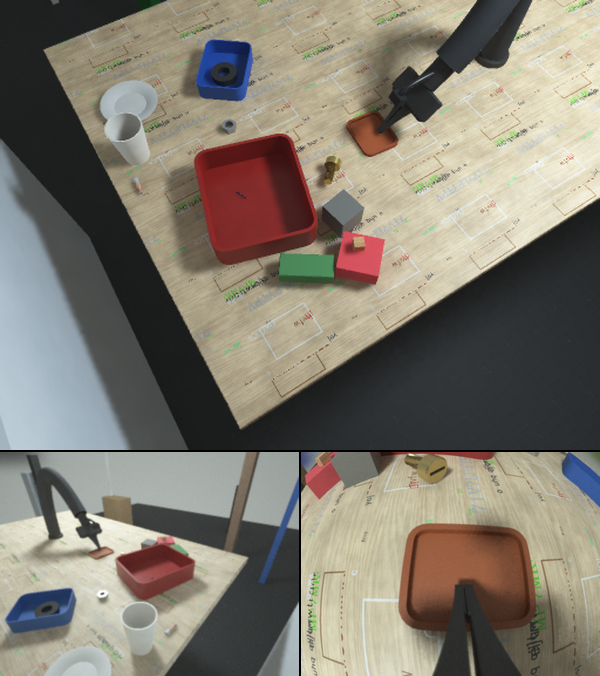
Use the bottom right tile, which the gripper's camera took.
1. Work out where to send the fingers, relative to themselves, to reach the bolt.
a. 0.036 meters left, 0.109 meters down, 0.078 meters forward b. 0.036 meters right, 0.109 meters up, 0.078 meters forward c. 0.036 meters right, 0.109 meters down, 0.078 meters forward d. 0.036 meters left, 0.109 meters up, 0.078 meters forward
d
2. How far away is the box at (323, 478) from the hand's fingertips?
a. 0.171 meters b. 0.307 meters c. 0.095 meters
b
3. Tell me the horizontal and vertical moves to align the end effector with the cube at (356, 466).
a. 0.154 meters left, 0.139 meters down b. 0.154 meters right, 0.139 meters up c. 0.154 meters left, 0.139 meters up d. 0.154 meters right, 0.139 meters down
c
